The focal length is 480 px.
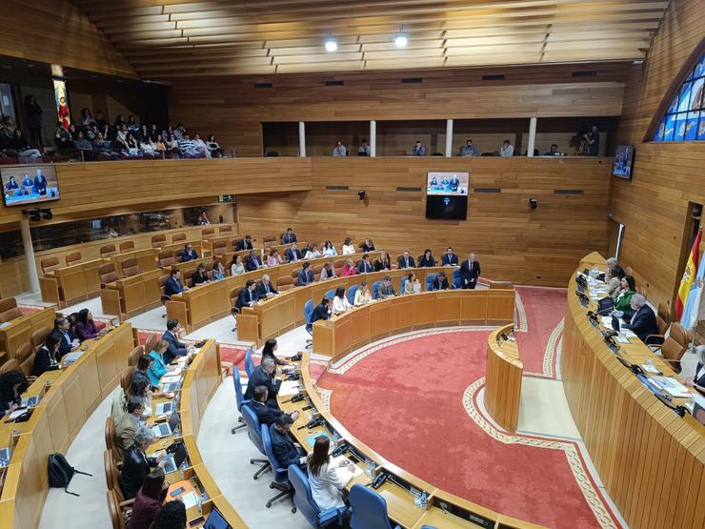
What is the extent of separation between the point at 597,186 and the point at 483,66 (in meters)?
4.85

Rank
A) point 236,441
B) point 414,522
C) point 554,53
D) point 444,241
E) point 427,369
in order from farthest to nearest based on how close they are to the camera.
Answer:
point 444,241 → point 554,53 → point 427,369 → point 236,441 → point 414,522

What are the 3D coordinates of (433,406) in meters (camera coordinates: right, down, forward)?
(1.25, 2.19, 7.36)

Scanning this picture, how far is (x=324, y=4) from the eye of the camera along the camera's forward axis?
37.8ft

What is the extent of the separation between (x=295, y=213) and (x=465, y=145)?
6.29 meters

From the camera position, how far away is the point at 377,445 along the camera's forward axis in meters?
6.34

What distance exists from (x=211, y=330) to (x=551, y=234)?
10.4 meters

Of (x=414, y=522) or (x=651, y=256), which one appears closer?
(x=414, y=522)

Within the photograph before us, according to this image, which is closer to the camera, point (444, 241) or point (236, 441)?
point (236, 441)

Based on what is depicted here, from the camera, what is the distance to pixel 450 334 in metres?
10.5

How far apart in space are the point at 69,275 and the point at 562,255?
13.3 metres

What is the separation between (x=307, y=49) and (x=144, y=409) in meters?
11.8

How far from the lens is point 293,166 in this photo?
16016 mm

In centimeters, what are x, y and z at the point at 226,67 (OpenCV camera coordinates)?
(-403, -629, 1525)

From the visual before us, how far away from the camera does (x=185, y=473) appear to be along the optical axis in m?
4.36

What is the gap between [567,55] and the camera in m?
12.8

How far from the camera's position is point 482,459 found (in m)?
6.08

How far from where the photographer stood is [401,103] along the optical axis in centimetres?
1534

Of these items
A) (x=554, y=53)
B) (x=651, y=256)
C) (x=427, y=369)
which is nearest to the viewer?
(x=427, y=369)

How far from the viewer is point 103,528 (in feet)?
14.8

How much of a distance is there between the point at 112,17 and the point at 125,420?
1254cm

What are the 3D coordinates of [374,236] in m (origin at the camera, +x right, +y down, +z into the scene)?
(0.75, -0.93, 16.12)

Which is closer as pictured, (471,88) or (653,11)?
(653,11)
